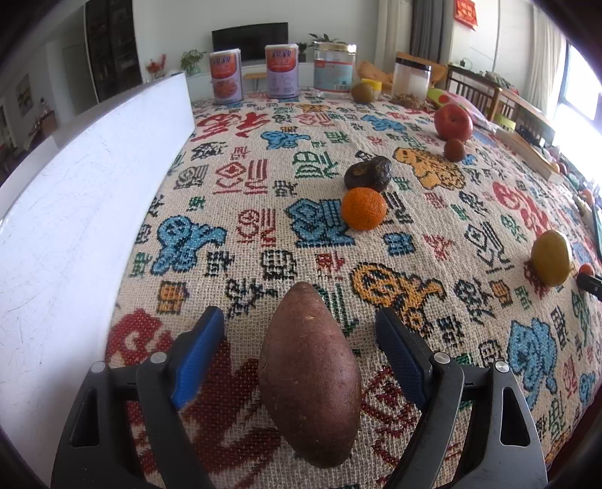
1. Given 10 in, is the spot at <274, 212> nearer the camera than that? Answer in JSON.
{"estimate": true}
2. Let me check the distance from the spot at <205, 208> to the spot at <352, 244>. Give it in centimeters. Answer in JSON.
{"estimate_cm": 12.0}
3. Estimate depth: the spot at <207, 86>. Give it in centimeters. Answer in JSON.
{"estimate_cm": 206.9}
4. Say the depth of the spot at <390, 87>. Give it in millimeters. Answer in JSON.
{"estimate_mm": 1450}
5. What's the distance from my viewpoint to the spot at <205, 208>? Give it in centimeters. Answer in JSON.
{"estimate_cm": 17.9}
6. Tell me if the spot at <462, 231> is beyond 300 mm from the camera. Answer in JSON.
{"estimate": false}
